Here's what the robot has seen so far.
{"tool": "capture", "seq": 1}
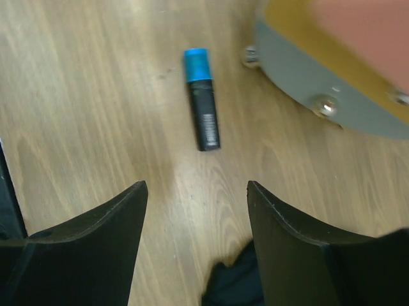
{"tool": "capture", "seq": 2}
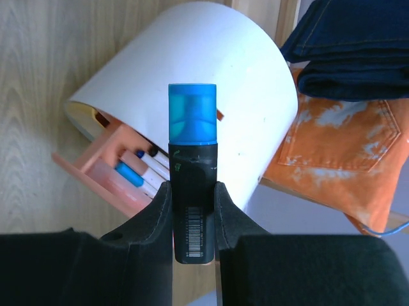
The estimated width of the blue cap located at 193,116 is 1.0 inches.
